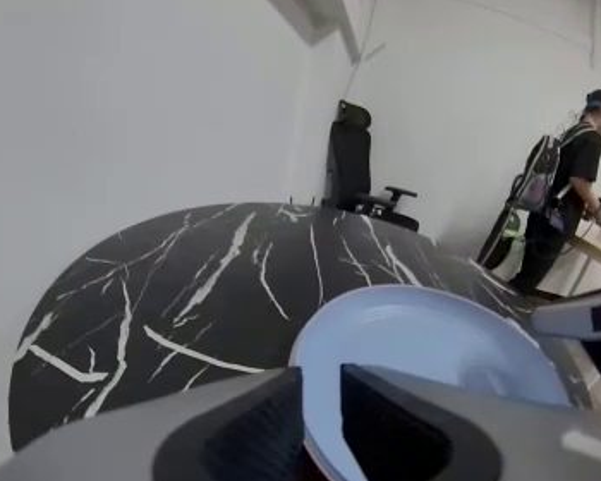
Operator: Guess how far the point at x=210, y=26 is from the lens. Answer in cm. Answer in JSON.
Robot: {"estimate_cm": 45.3}
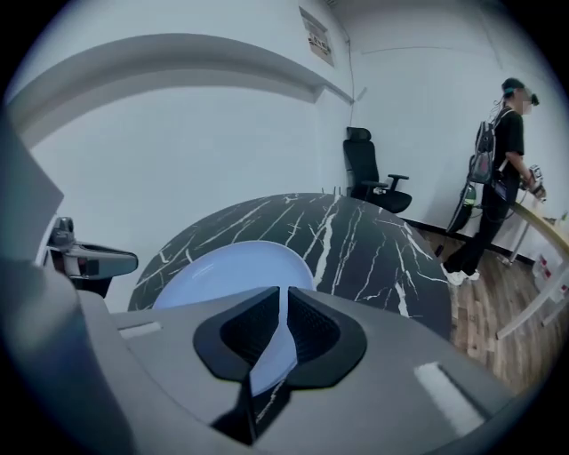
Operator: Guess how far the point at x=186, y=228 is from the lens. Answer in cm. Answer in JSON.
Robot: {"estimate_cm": 47.7}
